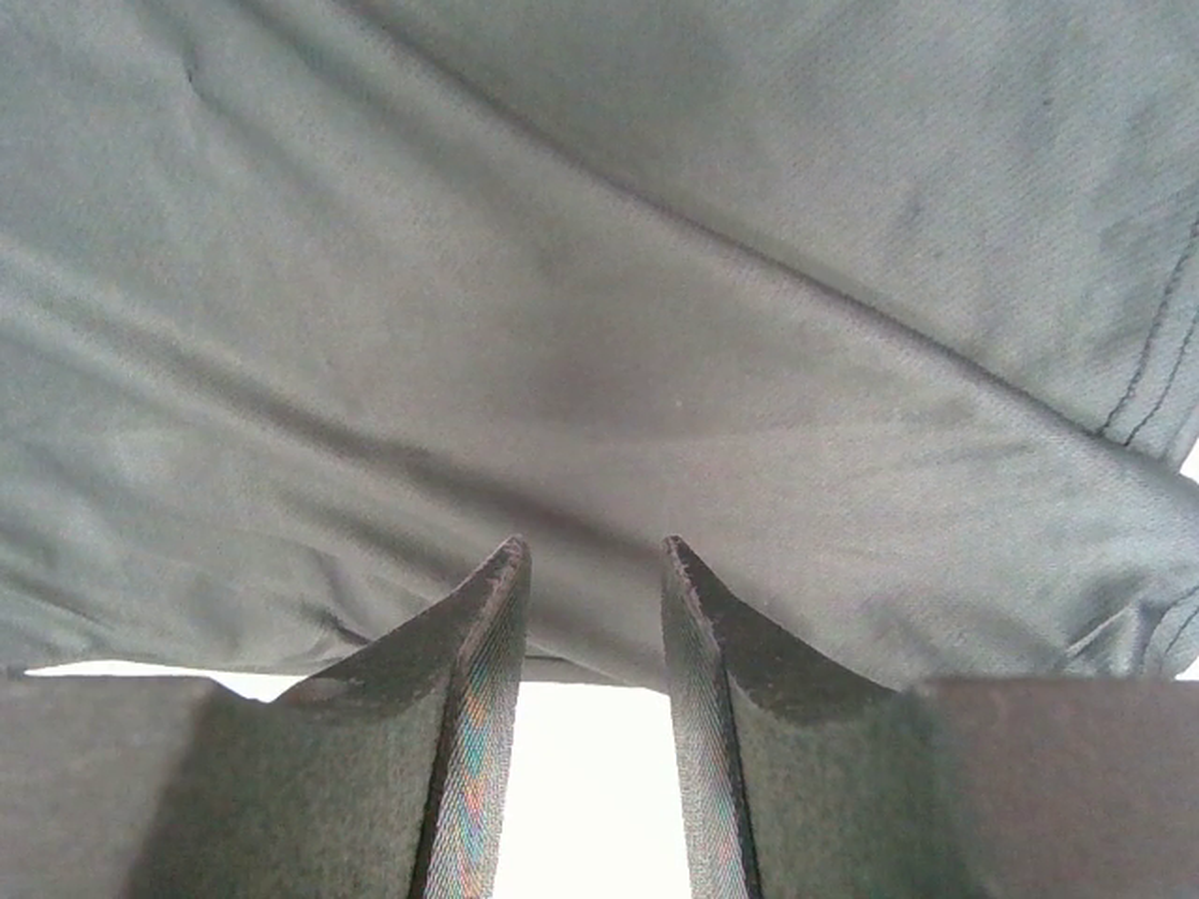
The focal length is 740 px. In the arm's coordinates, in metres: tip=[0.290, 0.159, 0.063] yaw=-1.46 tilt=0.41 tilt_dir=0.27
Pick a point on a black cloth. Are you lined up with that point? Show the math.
Black cloth: pixel (384, 289)
Going straight down, the gripper lands at: (609, 443)
Offset right in the picture ≈ -0.055 m
Offset up in the picture ≈ 0.040 m
Picture right, in the arm's axes = (cos(yaw), sin(yaw)) = (cos(-1.46), sin(-1.46)) = (0.111, -0.994)
Picture up, in the arm's axes = (-sin(yaw), cos(yaw)) = (0.994, 0.111)
Move = offset right × picture right + offset up × picture up = -0.055 × (0.111, -0.994) + 0.040 × (0.994, 0.111) = (0.034, 0.059) m
Target = tip + move = (0.290, 0.159) + (0.034, 0.059) = (0.324, 0.218) m
Distance to move = √(0.034² + 0.059²) = 0.068 m
Lined up (within 0.02 m)? 0.068 ≥ 0.02, so no
